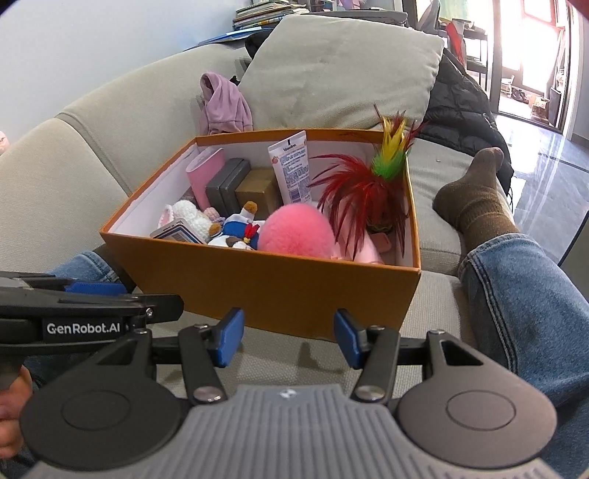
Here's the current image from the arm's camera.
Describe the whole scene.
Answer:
An open orange-brown box full of toys and small items sits on a light-coloured sofa, with a black gripper with blue tips in front of it. Someone in jeans and brown socks is sitting with a leg on either side of the box. Behind it are a large cushion, a purple cloth and a dark jacket, with a bright doorway in the background.
Now determine: the red feather toy at (368, 188) or the spot at pixel (460, 168), which is farther from the camera? Tell me briefly.
Answer:
That's the spot at pixel (460, 168).
Which object, the pink pompom at (296, 230) or the white cream tube at (293, 168), has more distance to the camera? Tell me briefly.
Answer:
The white cream tube sits farther back.
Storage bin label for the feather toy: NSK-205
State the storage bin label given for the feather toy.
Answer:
NSK-205
Hey, which is nearer the camera, the small doll at (236, 230) or the orange box at (272, 291)? Tell me briefly.
Answer:
The orange box, it seems.
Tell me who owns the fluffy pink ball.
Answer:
Can't tell from the photo.
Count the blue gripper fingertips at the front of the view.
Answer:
Two.
What's the camera's distance to the spot at pixel (257, 304) in cm? Tell me briefly.
Answer:
Maybe 24.2 cm.
